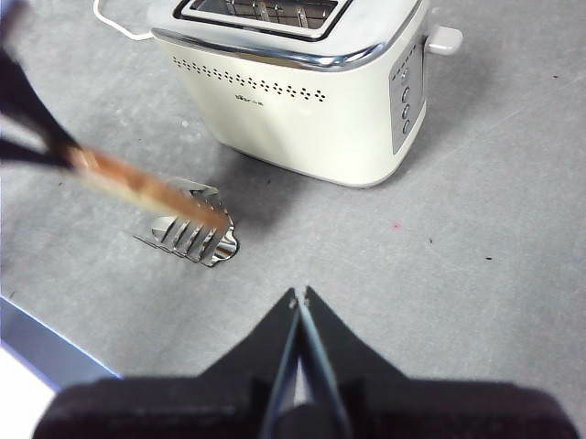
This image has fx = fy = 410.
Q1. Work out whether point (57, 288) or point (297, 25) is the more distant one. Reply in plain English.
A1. Point (57, 288) is deeper.

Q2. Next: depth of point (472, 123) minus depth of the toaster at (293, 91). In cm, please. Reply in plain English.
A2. 12cm more distance.

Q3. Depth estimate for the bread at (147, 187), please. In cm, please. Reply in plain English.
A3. Maybe 30cm.

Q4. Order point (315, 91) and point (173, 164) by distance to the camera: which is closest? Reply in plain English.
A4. Point (315, 91) is closer to the camera.

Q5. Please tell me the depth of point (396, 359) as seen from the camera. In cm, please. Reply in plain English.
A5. Approximately 36cm.

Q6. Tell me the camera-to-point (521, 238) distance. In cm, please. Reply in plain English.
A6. Roughly 39cm from the viewpoint.

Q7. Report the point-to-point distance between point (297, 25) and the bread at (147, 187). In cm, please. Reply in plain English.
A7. roughly 20cm

